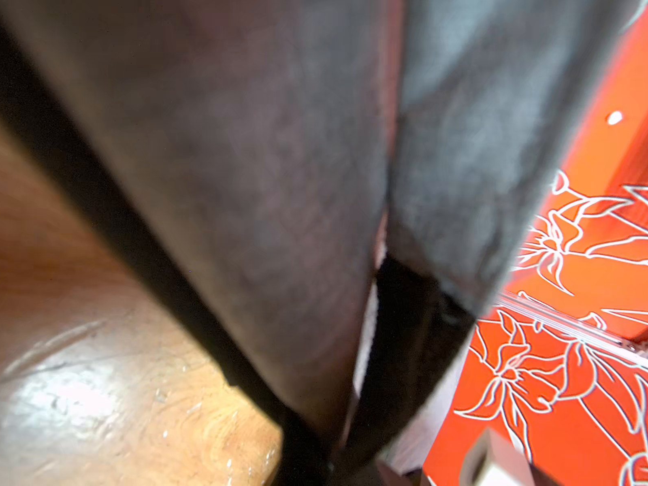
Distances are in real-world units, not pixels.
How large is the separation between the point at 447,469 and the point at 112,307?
881 millimetres

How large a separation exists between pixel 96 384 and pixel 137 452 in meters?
0.037

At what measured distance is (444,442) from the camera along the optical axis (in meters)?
0.726

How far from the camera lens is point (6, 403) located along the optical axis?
0.067 m

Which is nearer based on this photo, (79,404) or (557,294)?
(79,404)

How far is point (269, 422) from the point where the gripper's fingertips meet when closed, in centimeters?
9.1

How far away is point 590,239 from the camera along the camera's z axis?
57.2 cm

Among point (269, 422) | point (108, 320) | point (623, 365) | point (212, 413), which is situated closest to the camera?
point (108, 320)

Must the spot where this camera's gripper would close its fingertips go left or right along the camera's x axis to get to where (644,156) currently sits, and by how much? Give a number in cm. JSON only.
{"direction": "right", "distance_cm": 50.4}

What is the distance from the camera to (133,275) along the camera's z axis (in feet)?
0.264

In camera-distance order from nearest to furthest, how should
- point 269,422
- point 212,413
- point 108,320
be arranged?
point 108,320 < point 212,413 < point 269,422

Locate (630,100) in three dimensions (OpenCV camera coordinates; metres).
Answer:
(0.443, -0.193, 0.389)

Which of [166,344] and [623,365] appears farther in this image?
[623,365]

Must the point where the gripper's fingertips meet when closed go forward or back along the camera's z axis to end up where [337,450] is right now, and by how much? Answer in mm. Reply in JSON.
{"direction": "back", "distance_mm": 31}

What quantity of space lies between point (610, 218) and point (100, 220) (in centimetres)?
75.6

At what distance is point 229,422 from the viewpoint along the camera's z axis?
0.136 m

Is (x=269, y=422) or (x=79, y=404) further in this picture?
(x=269, y=422)

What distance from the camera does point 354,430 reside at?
2.70 inches

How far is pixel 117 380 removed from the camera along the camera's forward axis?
0.086 meters

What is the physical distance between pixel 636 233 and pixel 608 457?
478 millimetres

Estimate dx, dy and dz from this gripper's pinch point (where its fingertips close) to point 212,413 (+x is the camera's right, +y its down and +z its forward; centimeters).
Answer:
(-5.0, 2.4, 2.8)

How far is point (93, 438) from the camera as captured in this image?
0.283 ft

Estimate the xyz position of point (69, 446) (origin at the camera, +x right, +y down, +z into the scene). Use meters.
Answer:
(-0.076, 0.057, 0.081)

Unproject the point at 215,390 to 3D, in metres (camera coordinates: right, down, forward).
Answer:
(-0.048, 0.061, 0.121)

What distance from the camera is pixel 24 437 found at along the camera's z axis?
0.072 m

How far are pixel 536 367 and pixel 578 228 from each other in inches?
15.52

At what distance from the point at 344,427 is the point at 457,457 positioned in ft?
2.785
